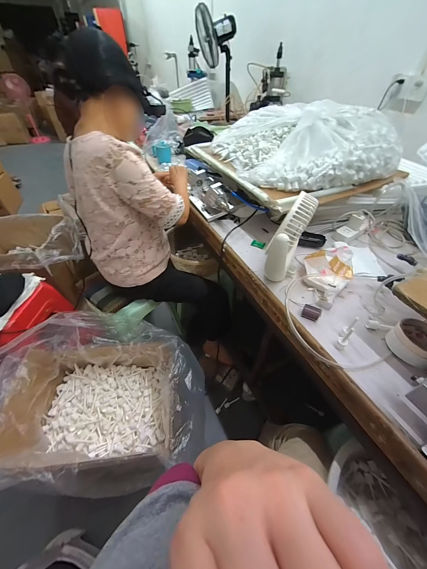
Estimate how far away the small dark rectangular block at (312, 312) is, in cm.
52.5
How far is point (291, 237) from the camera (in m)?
0.522
